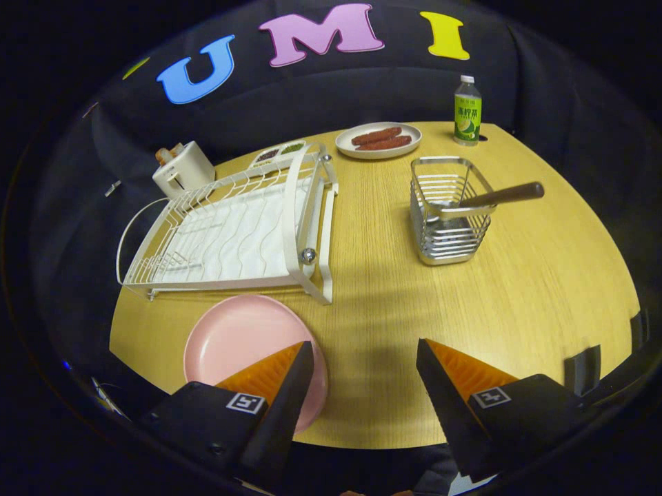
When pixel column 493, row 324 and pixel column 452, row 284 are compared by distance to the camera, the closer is pixel column 493, row 324.
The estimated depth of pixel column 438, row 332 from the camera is 7in.
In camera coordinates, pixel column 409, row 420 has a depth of 5in.
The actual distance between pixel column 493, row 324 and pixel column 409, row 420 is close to 5in.
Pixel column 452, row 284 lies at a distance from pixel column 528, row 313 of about 4in.
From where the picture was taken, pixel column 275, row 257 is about 12in away.
